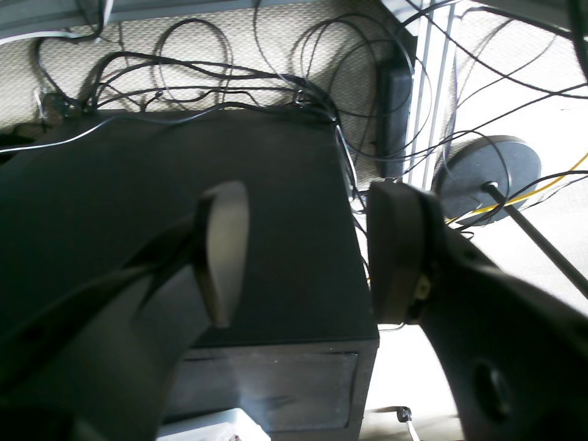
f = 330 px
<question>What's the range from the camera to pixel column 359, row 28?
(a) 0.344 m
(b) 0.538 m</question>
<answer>b</answer>
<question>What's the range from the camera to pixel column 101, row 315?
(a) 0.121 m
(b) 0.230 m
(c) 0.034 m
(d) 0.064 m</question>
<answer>d</answer>
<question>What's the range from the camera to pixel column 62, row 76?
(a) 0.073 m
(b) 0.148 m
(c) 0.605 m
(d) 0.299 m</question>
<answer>c</answer>
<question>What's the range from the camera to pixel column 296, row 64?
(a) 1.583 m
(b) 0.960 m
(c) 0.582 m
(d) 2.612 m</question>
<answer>c</answer>
